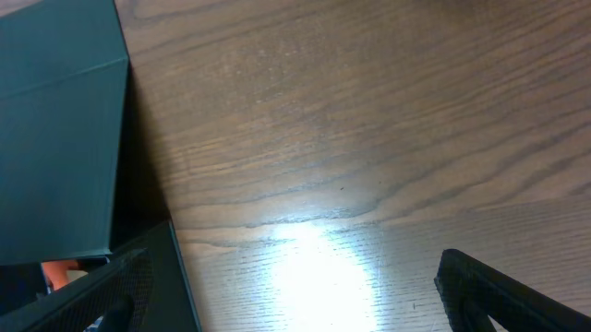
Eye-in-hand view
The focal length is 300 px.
Depth reading at the point at [89, 277]?
A. 3.3cm
B. 7.2cm
Answer: B
Tell me the distance from the camera to the point at [255, 211].
A. 178.3cm
B. 97.1cm
C. 28.8cm
D. 52.9cm
Answer: C
What's the range from the camera to the point at [476, 57]?
A. 22.6cm
B. 33.0cm
Answer: A
How far is the point at [175, 223] away from the point at [255, 211]?
A. 9.0cm
B. 15.2cm
Answer: A
camera to the point at [538, 111] distance pls
A. 12.1cm
B. 22.3cm
Answer: B
